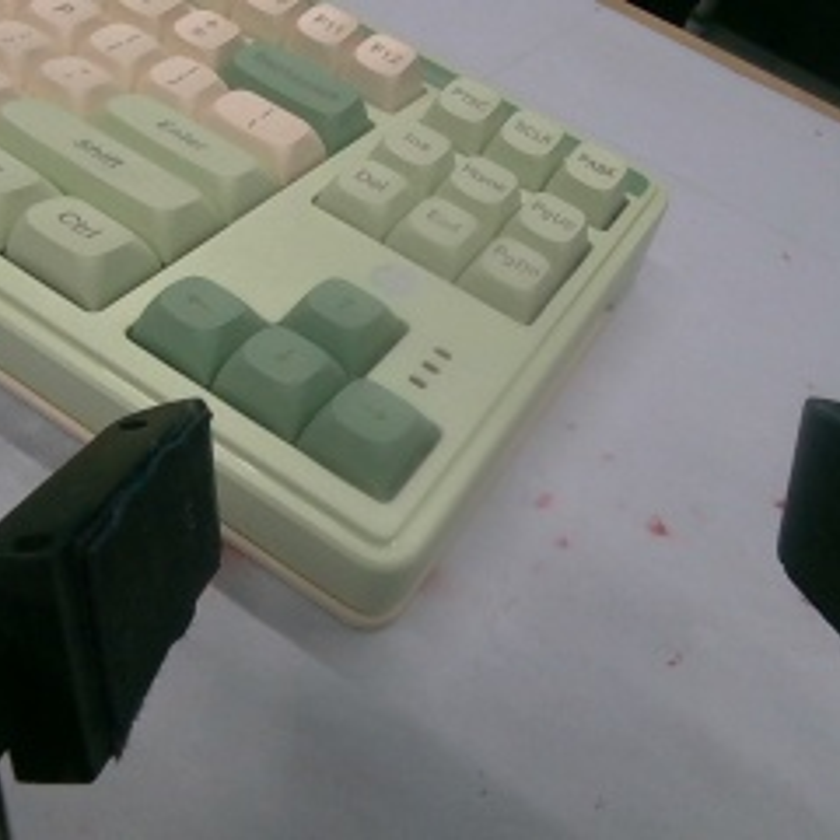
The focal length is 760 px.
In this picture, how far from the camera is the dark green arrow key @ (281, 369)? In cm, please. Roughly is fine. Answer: approximately 13 centimeters
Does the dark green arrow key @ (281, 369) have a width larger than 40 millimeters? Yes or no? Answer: no
